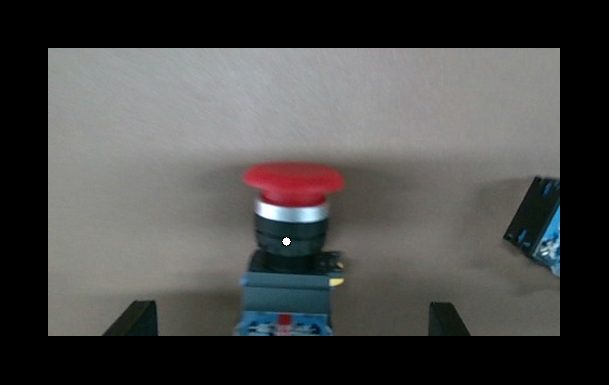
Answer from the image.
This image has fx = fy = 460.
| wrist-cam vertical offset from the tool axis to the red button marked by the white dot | Up 23 millimeters. |
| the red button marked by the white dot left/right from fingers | Left 3 millimeters. |
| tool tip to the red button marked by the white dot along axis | 9 millimeters. |
